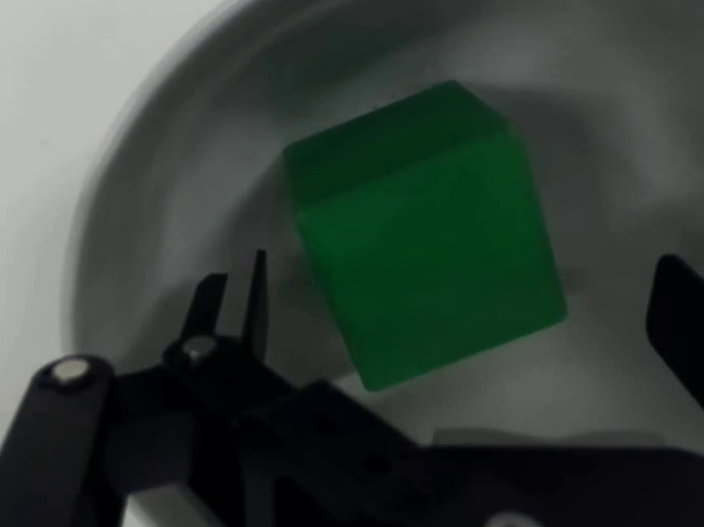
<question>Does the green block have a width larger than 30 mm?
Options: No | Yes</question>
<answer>Yes</answer>
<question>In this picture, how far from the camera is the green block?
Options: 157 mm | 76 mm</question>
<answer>157 mm</answer>
